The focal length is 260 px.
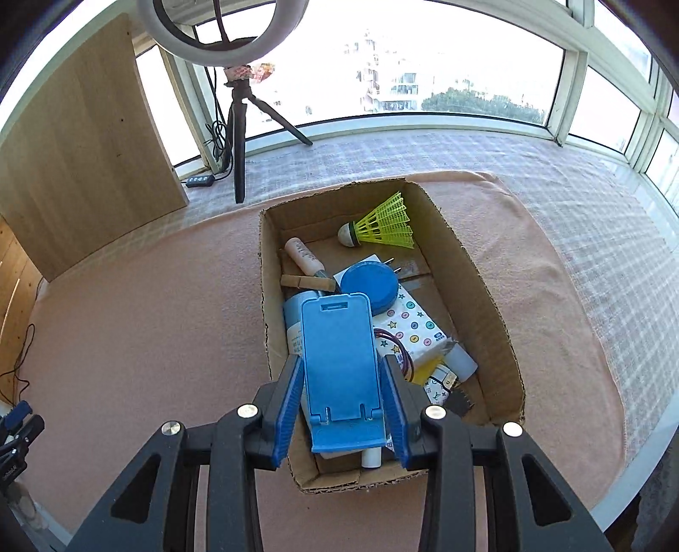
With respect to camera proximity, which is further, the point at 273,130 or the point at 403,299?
the point at 273,130

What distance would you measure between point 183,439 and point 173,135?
565 millimetres

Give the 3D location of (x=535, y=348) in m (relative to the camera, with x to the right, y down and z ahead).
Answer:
(0.204, 0.057, 0.217)

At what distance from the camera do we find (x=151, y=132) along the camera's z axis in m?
0.273

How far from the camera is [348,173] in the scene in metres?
0.384

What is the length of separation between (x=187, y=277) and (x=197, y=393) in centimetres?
15.6

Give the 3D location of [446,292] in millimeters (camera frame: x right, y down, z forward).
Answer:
(103, -2, 245)

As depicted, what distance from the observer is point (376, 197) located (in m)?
0.274

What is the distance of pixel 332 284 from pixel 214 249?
19.3 cm

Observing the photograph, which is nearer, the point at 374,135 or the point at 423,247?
the point at 423,247

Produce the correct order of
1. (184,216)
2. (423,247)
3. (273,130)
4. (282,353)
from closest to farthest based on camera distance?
1. (282,353)
2. (423,247)
3. (184,216)
4. (273,130)

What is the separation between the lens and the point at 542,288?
249 mm

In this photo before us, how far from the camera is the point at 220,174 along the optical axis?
431mm

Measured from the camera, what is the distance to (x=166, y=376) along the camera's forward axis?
23.6 cm

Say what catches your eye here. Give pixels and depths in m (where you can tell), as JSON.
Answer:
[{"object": "tripod", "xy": [238, 128], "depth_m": 0.309}, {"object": "blue round lid", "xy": [369, 287]}, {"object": "blue phone stand", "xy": [342, 361], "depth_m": 0.120}, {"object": "patterned tissue pack", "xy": [414, 329], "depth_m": 0.204}, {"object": "open cardboard box", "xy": [488, 297], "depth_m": 0.183}, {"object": "yellow shuttlecock", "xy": [384, 221], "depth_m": 0.252}]

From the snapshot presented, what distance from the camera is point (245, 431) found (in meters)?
0.068

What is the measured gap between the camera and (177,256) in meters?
0.325

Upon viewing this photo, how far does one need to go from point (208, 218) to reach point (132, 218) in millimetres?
198
